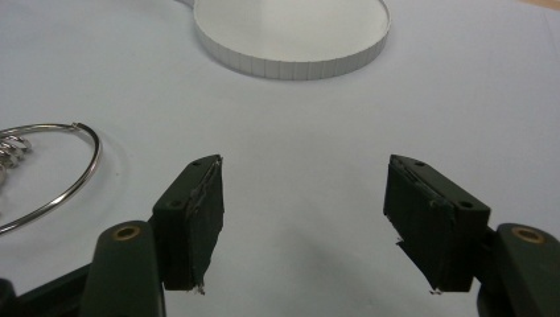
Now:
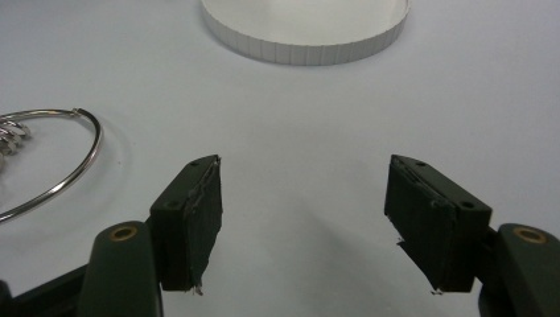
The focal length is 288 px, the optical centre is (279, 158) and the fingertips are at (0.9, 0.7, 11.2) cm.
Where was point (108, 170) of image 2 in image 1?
[107, 182]
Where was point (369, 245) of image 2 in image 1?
[363, 246]
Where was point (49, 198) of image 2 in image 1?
[50, 210]
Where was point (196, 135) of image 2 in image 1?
[191, 146]
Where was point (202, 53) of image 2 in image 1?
[196, 69]
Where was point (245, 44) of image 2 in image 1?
[236, 60]
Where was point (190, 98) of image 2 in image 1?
[185, 111]
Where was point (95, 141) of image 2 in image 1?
[95, 154]
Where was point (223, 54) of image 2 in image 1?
[216, 70]
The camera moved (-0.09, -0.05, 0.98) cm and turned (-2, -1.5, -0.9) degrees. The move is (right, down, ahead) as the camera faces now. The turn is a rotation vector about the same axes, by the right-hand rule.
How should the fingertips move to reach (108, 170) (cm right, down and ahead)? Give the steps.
In image 1: (107, 182)
Lens distortion: small
Without the rotation = (107, 182) rotated by (2, 1.5, 0.9) degrees = (117, 169)
Shift in x = 117 − 108 = 9 px, too small to triangulate
Depth ≈ 14.8 cm
Right of the camera = (x − centre x) × depth ÷ focal length = (108 − 279) × 14.8 ÷ 288 = -8.8 cm
Down from the camera = (y − centre y) × depth ÷ focal length = (170 − 158) × 14.8 ÷ 288 = 0.6 cm
From the fingertips = (right, down, depth) − fingertips = (-8.8, 0.6, 14.8) − (0.9, 0.7, 11.2) = (-9.7, -0.1, 3.6) cm
Between the fingers? no
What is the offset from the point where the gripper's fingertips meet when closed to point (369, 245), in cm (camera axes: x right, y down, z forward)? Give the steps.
In image 1: (363, 246)
Lens distortion: small
Without the rotation = (363, 246) rotated by (2, 1.5, 0.9) degrees = (369, 237)
Shift in y = 237 − 245 = -8 px, too small to triangulate
Depth ≈ 12.9 cm
Right of the camera = (x − centre x) × depth ÷ focal length = (369 − 279) × 12.9 ÷ 288 = 4.0 cm
Down from the camera = (y − centre y) × depth ÷ focal length = (245 − 158) × 12.9 ÷ 288 = 3.9 cm
From the fingertips = (right, down, depth) − fingertips = (4.0, 3.9, 12.9) − (0.9, 0.7, 11.2) = (3.1, 3.2, 1.7) cm
Between the fingers? no
